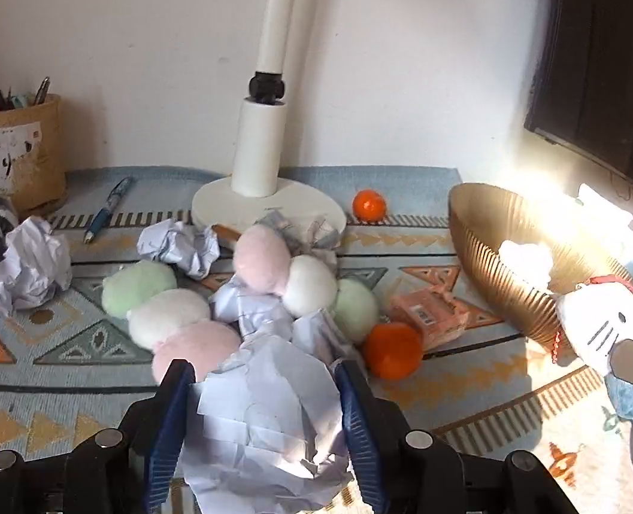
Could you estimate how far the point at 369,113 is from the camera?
18.22 inches

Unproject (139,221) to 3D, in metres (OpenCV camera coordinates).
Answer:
(-0.173, -0.037, 0.332)

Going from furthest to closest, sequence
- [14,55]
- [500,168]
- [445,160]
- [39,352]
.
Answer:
[500,168] → [445,160] → [14,55] → [39,352]

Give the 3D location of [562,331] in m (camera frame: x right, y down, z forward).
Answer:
(0.192, 0.053, 0.233)

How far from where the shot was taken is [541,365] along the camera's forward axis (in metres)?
0.280

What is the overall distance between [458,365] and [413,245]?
0.173m

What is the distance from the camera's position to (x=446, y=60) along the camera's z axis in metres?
0.447

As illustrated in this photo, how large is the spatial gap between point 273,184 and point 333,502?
31.3 centimetres

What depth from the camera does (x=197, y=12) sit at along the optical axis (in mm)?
323

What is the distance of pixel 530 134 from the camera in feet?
1.862

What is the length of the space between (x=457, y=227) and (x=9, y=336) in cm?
36.7

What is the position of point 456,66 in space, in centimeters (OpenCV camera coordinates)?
(21.0, -27.4, 45.6)

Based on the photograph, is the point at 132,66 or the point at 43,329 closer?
the point at 43,329

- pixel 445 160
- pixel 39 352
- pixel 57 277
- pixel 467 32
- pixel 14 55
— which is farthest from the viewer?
pixel 445 160

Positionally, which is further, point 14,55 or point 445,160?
point 445,160

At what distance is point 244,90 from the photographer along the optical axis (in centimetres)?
39.4

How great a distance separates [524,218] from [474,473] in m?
0.455

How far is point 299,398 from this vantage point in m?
0.095

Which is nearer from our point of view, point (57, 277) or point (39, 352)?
point (39, 352)

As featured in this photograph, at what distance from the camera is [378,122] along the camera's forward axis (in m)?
0.475

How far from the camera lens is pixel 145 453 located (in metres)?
0.064

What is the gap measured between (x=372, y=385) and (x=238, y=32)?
376mm

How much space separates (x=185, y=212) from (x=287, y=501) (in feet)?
1.065
